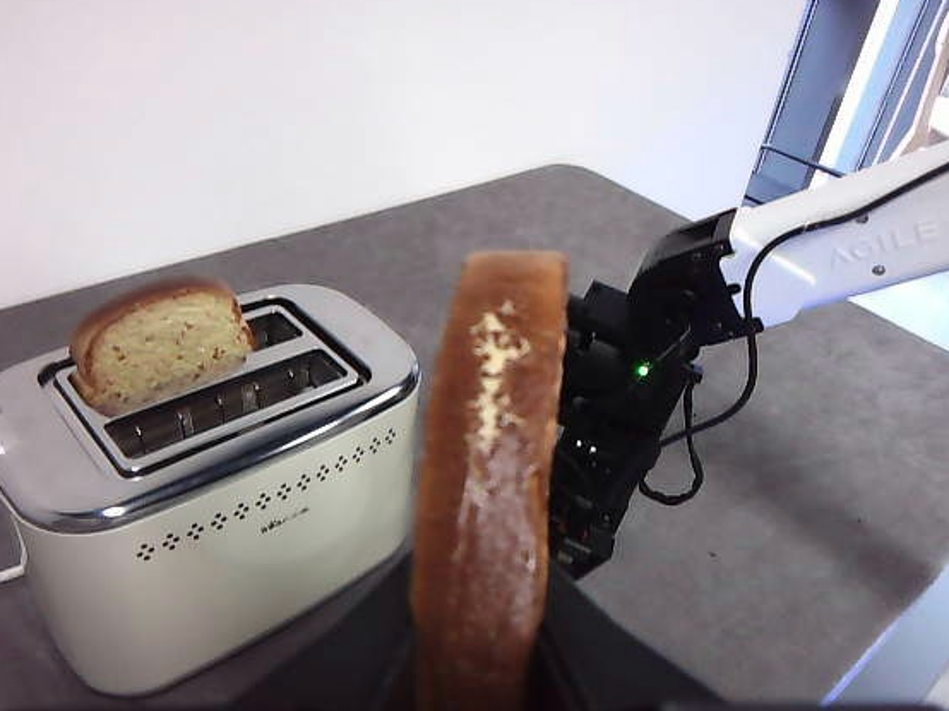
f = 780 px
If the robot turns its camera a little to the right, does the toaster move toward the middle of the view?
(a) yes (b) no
b

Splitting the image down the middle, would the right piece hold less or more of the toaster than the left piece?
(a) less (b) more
a

